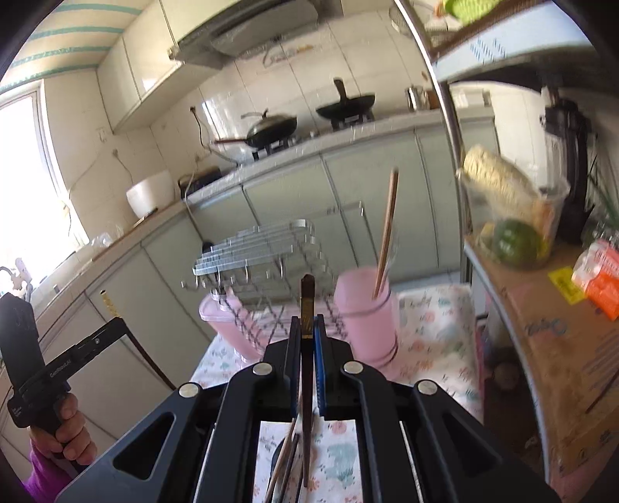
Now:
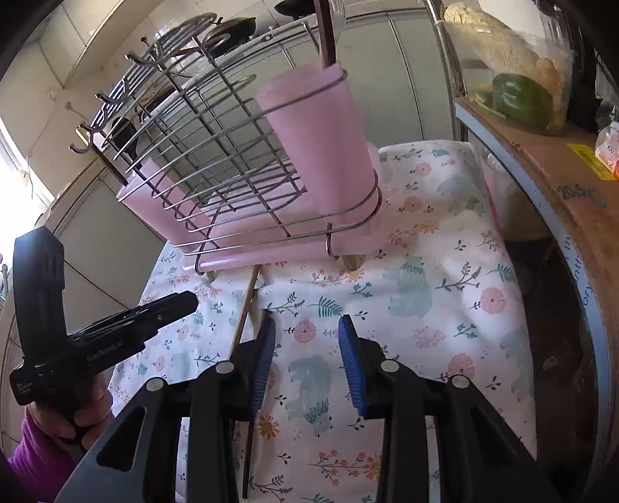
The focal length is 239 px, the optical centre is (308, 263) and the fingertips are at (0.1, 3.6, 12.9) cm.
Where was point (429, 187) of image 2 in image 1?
[431, 333]
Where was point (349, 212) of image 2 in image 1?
[377, 360]
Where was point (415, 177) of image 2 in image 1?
[423, 323]
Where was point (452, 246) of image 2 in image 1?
[439, 378]
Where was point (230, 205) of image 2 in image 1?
[283, 329]
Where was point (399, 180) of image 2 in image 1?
[411, 325]
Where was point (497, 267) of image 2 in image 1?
[466, 391]
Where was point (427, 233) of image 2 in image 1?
[424, 369]
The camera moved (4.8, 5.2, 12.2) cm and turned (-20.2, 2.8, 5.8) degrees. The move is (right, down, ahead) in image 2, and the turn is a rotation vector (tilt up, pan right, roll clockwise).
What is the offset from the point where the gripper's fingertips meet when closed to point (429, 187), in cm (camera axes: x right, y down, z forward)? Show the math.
Match in image 1: (431, 333)
Lens distortion: too large to triangulate
Depth ~ 22.6 cm
Right of the camera ~ 13.2 cm
Down from the camera ~ -8.3 cm
Offset = (right, down, depth) - fingertips = (13.2, -8.3, 22.6) - (0.1, 3.6, 12.9) = (13.1, -11.9, 9.7) cm
Between the fingers? no
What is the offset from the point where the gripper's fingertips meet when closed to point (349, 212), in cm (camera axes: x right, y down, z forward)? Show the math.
Match in image 1: (377, 360)
Lens distortion: too large to triangulate
Depth ~ 18.4 cm
Right of the camera ~ 3.3 cm
Down from the camera ~ -4.1 cm
Offset = (right, down, depth) - fingertips = (3.3, -4.1, 18.4) - (0.1, 3.6, 12.9) = (3.2, -7.7, 5.5) cm
Between the fingers? no
